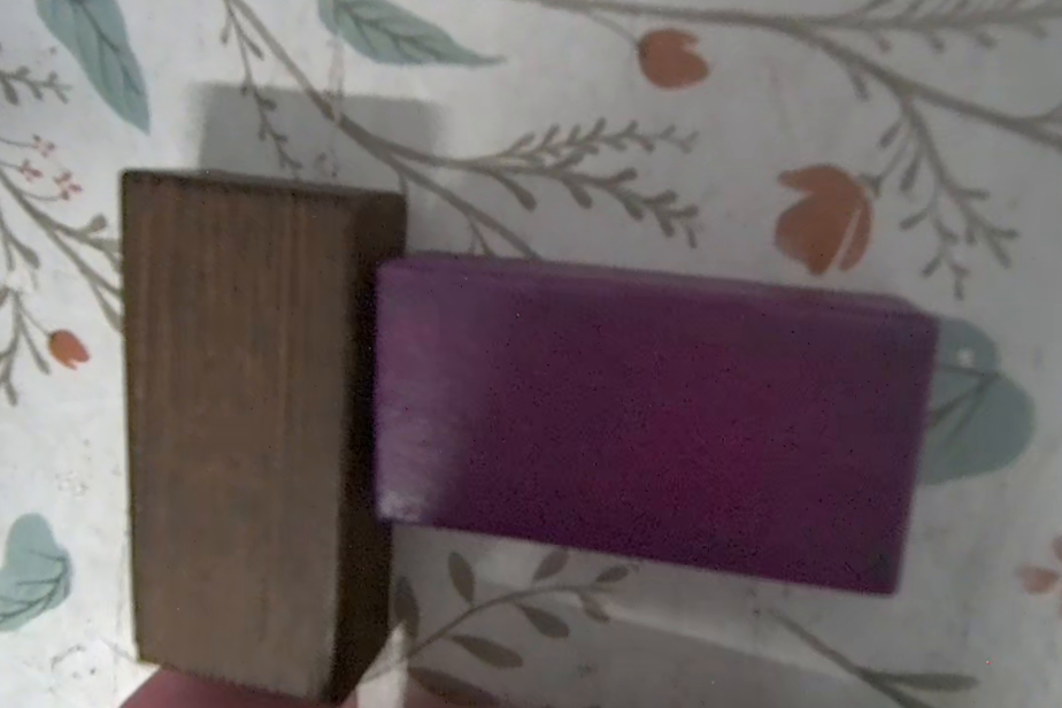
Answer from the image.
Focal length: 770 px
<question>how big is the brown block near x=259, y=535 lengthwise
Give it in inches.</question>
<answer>~2.3 inches</answer>
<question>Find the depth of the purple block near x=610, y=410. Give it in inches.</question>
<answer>~3.3 inches</answer>
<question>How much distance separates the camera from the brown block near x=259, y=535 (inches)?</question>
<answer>~3.7 inches</answer>
